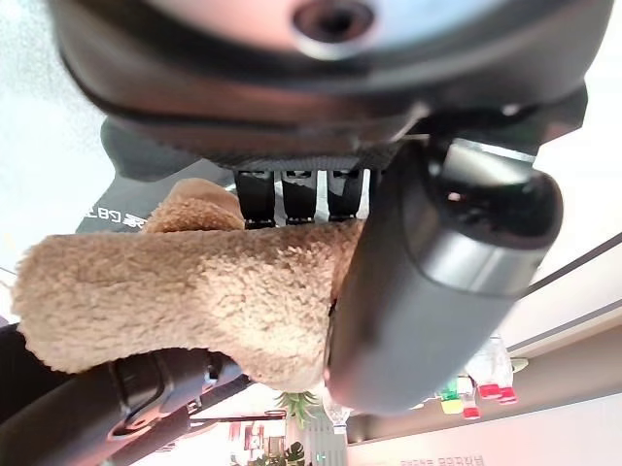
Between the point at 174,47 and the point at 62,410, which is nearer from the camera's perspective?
the point at 174,47

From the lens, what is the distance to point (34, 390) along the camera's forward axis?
15.5 centimetres

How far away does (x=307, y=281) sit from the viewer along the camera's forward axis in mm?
91

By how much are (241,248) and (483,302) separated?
65mm

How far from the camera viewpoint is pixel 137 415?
0.415ft

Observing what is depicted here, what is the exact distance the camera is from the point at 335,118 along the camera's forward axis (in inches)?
2.12

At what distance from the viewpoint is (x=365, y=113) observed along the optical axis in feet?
0.174

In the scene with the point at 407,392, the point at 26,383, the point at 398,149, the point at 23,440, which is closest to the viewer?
the point at 398,149

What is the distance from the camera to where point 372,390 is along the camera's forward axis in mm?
92

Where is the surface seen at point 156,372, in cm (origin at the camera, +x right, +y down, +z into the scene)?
(-7.6, 5.7, 13.4)

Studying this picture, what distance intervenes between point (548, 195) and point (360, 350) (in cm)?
6.0

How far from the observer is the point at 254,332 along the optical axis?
88 millimetres

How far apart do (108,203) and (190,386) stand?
0.373m

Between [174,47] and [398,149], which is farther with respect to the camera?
[398,149]

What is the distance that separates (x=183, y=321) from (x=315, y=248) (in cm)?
4.6

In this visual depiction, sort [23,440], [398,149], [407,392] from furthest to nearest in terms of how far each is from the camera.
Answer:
[23,440] → [407,392] → [398,149]

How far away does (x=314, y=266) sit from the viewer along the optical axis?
0.091 metres

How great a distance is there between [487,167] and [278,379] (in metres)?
0.086

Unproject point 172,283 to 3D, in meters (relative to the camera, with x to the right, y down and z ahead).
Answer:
(-0.045, 0.011, 0.088)

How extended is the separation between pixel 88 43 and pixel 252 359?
82 millimetres

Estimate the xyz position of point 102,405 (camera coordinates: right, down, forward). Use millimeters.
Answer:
(-96, 69, 127)

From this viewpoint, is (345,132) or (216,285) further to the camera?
(216,285)

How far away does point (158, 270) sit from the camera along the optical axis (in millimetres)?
89
